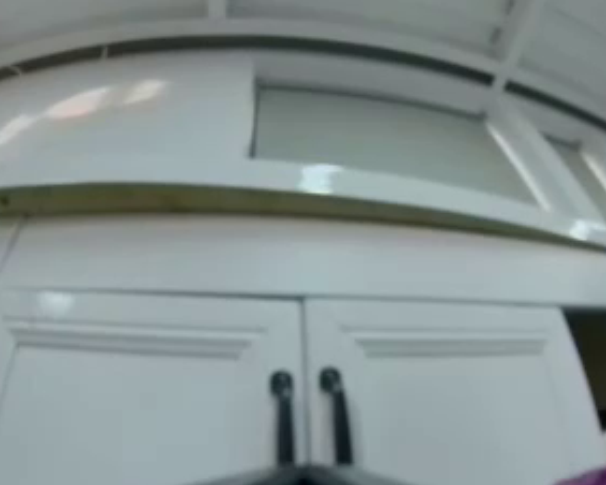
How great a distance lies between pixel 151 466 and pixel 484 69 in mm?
2691

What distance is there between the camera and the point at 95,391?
0.643ft

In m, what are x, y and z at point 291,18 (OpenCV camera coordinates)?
(-0.070, -1.457, 1.954)

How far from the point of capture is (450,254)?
1.065ft

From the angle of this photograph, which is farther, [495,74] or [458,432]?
[495,74]

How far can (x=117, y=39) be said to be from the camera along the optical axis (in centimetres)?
175.7

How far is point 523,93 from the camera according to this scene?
218.7 cm

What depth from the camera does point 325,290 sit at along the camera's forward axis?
0.901 feet

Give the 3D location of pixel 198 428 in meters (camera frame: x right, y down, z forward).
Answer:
(-0.073, 0.126, 0.191)

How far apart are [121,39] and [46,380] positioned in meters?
2.291

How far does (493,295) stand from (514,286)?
3.7 cm

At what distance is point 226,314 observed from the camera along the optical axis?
0.249m

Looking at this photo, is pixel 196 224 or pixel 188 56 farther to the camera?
pixel 188 56

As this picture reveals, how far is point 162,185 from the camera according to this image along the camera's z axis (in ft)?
0.956

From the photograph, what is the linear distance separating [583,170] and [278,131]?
7.816 ft

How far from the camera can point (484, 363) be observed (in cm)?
25.3

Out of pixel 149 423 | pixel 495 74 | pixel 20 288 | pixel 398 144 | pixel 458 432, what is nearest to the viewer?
pixel 149 423

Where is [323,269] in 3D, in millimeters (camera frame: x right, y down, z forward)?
(18, 24, 289)

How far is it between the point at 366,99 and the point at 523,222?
1.934 metres

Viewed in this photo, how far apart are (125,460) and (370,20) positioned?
2499 mm

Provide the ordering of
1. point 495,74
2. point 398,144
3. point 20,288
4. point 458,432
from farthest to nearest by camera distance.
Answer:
point 495,74 → point 398,144 → point 20,288 → point 458,432

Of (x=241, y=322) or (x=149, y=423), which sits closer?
(x=149, y=423)

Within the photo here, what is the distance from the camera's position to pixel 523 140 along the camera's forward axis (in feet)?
5.915
